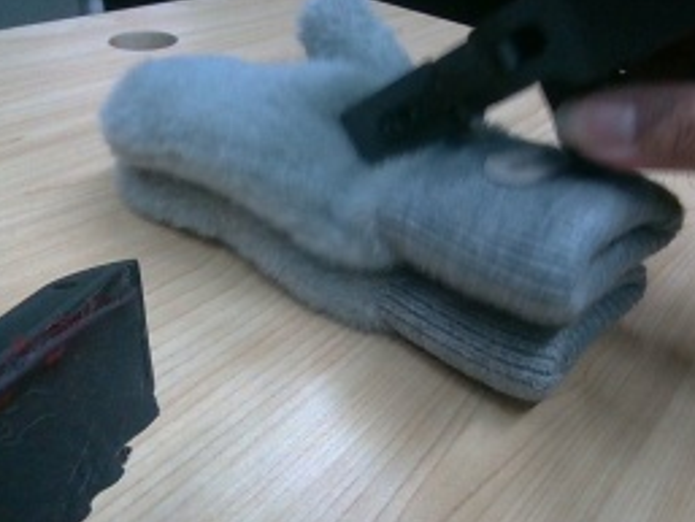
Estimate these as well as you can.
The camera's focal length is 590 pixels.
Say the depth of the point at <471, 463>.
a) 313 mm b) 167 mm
b
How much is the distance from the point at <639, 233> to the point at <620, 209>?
24 mm
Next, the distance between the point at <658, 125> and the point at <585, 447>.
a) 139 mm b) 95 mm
b
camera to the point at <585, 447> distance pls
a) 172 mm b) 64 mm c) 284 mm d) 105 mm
a
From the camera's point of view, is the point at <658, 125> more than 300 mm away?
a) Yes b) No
b
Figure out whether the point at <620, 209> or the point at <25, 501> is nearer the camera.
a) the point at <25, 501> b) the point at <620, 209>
a
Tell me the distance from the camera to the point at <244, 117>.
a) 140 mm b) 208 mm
b
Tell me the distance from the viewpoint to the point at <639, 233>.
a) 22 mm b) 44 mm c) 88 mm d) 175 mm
d
